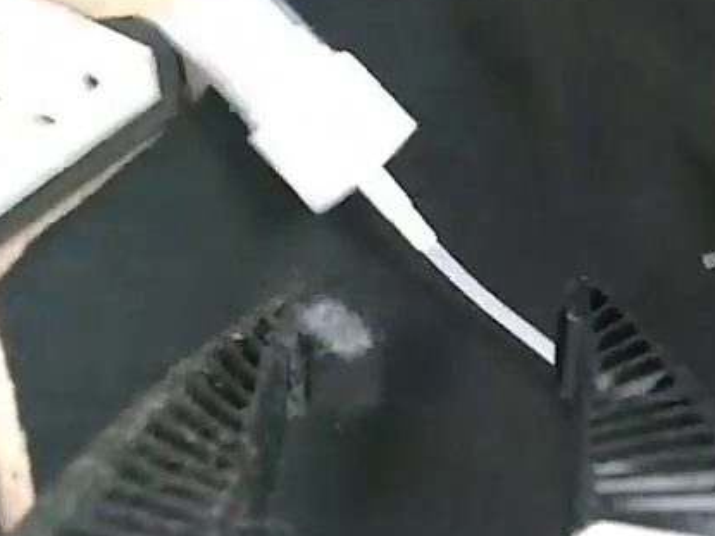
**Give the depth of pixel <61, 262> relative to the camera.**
0.156 m.

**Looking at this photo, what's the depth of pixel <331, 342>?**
Depth: 0.160 m.

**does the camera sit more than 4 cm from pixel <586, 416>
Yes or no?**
yes

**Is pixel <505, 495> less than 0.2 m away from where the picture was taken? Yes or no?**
yes

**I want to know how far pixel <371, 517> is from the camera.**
Its depth is about 0.170 m.

